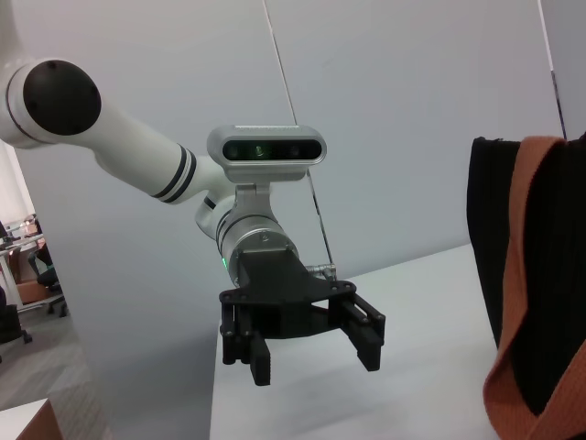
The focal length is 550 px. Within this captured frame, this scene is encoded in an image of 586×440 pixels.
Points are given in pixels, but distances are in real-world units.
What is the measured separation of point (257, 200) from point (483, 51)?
20.54 inches

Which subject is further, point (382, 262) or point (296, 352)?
point (382, 262)

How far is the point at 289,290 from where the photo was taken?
400 mm

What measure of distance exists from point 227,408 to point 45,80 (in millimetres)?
325

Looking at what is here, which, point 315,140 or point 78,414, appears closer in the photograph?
point 315,140

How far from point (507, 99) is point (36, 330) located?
3.74m

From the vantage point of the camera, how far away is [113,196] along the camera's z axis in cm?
81.2

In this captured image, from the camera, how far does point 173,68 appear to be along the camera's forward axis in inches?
31.46

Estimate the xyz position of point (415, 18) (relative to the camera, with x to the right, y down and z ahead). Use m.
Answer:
(0.173, -0.302, 0.834)

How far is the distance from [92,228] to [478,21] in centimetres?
65.4

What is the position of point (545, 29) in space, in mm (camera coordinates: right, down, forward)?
(376, -293, 857)

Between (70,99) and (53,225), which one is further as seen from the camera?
(53,225)

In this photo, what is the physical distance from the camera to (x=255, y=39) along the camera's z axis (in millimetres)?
808

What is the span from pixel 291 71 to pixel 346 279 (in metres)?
0.33

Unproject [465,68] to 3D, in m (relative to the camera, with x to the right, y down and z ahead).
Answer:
(0.254, -0.234, 0.853)

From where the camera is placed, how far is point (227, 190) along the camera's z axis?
1.865ft

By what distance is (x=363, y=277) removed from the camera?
84.5 centimetres

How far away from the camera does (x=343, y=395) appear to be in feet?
1.61

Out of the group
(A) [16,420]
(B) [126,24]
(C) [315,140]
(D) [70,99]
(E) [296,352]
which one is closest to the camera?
(D) [70,99]

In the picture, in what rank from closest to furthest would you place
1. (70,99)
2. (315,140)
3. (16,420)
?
1. (70,99)
2. (315,140)
3. (16,420)

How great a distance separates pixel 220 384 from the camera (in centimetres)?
58.6

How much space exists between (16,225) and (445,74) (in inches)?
153.47

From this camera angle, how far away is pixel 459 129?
865mm
